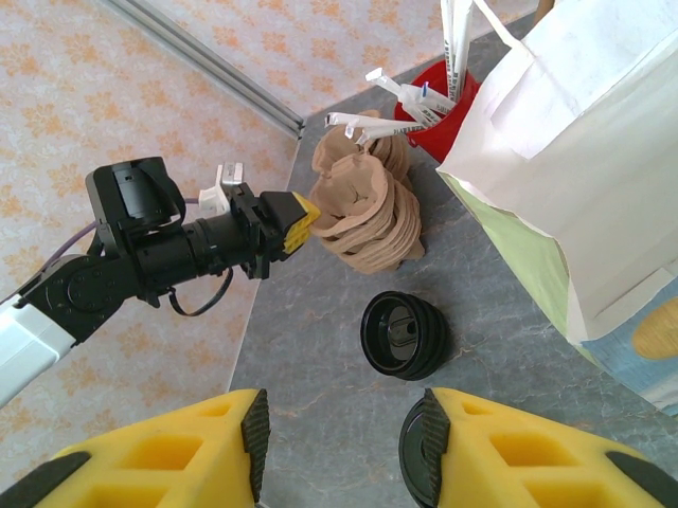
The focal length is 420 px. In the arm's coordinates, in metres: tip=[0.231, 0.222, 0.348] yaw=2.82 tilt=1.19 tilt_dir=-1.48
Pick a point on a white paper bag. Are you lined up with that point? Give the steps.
White paper bag: at (580, 211)
Where the gripper would land if it went straight down: (673, 476)
Offset right in the picture: about 0.037 m (measured in the arm's xy plane; from this camera angle, the point appears left of the landing spot)
Offset up in the picture: about 0.110 m
Picture right, in the arm's axes = (cos(yaw), sin(yaw)) = (cos(2.82), sin(2.82)) = (-0.949, 0.316)
Picture up, in the arm's axes = (-sin(yaw), cos(yaw)) = (-0.316, -0.949)
Move = offset right * picture right + offset up * picture up = 0.037 * (-0.949, 0.316) + 0.110 * (-0.316, -0.949) = (-0.070, -0.093) m
Goal = tip + move = (0.231, 0.222) + (-0.070, -0.093) = (0.161, 0.129) m
Length of the move = sqrt((-0.070)^2 + (-0.093)^2) = 0.116 m
Lined up (within 0.02 m)? 0.116 >= 0.02, so no
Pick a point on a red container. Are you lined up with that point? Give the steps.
Red container: at (436, 140)
Where the gripper would land if it went straight down: (673, 476)
Offset right in the picture: about -0.082 m
Offset up in the picture: about 0.326 m
Picture right, in the arm's axes = (cos(yaw), sin(yaw)) = (cos(2.82), sin(2.82)) = (-0.949, 0.316)
Picture up, in the arm's axes = (-sin(yaw), cos(yaw)) = (-0.316, -0.949)
Move = offset right * picture right + offset up * picture up = -0.082 * (-0.949, 0.316) + 0.326 * (-0.316, -0.949) = (-0.025, -0.335) m
Goal = tip + move = (0.231, 0.222) + (-0.025, -0.335) = (0.206, -0.113) m
Length of the move = sqrt((-0.025)^2 + (-0.335)^2) = 0.336 m
Lined up (within 0.02 m)? 0.336 >= 0.02, so no
